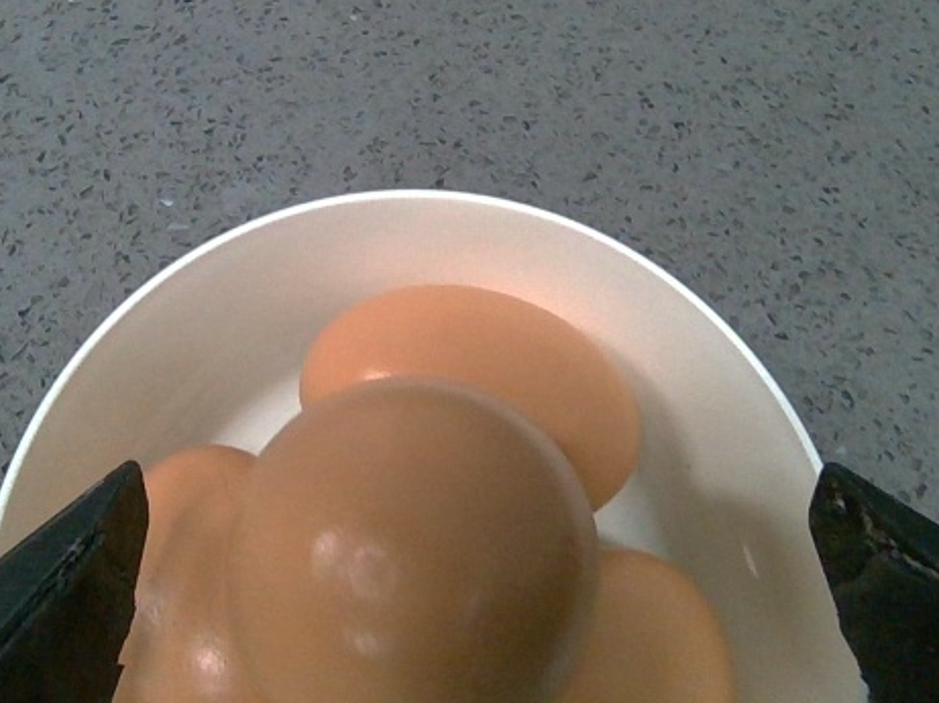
Q1. I need to center on the white bowl located at (x=194, y=363). Shift left or right?
A1. left

Q2. side-to-side offset of the egg located at (x=491, y=343) from fingertips
Measure in cm.
A2. right by 0.7

Q3. fingertips to the white bowl located at (x=194, y=363), forward component along the tool axis only (cm)? Digits only.
A3. 3.3

